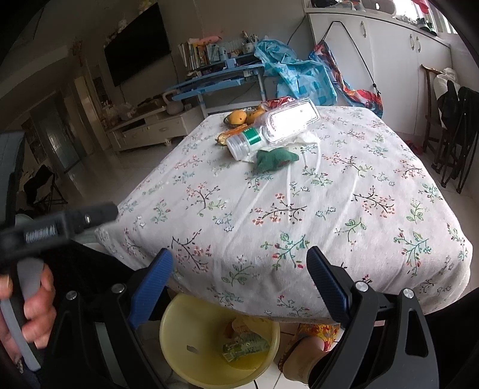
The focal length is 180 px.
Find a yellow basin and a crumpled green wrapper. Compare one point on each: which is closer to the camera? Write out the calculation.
Yellow basin: pixel (177, 344), depth ≈ 27.6 cm
Crumpled green wrapper: pixel (274, 160), depth ≈ 24.3 cm
Depths: 24.3 < 27.6
Closer: crumpled green wrapper
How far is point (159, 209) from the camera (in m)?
0.248
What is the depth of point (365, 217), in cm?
15.8
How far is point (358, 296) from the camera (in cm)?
6.1
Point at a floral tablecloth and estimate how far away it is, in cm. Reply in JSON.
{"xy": [299, 209], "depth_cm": 19.3}
